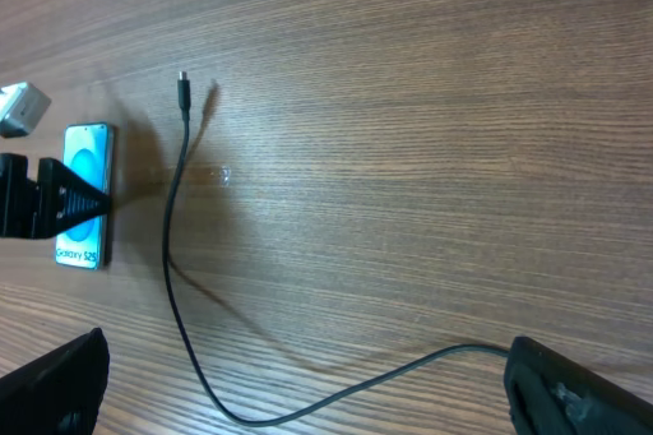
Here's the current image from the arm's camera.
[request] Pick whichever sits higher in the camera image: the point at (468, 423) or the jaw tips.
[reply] The jaw tips
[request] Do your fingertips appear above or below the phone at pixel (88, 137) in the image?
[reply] Below
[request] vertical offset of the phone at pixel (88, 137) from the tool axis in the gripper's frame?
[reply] 3.9 centimeters down
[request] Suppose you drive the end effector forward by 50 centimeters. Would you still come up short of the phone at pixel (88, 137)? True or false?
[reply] False
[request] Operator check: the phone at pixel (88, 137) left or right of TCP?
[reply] left
